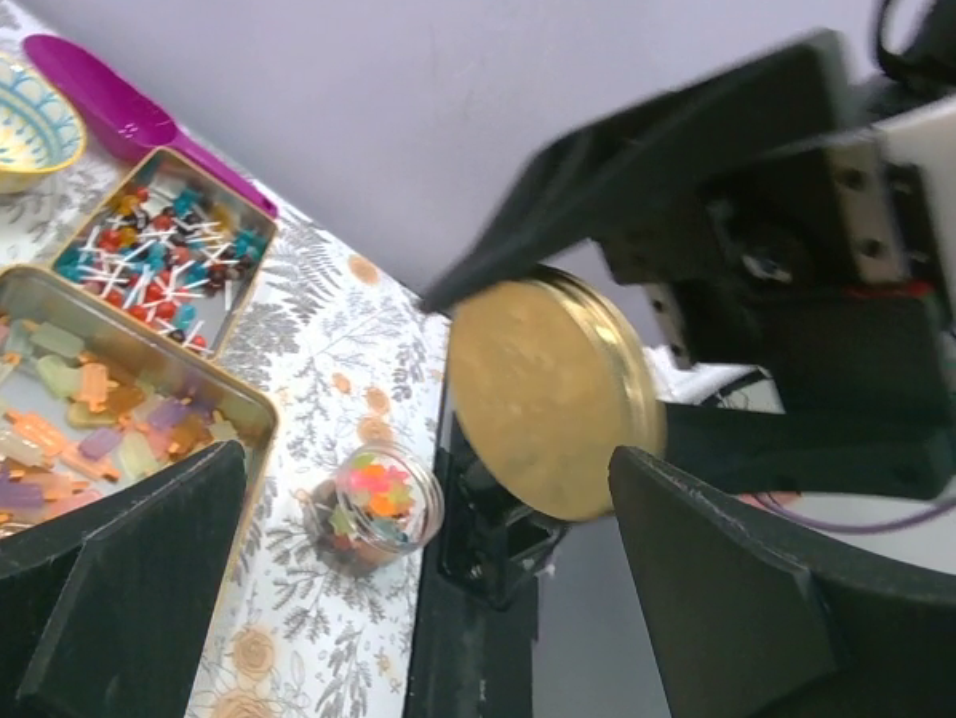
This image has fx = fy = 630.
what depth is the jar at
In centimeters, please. 43.7cm
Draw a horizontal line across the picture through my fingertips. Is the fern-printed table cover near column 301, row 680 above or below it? below
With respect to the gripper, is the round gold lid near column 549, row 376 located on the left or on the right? right
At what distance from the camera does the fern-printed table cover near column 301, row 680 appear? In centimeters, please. 38.7cm
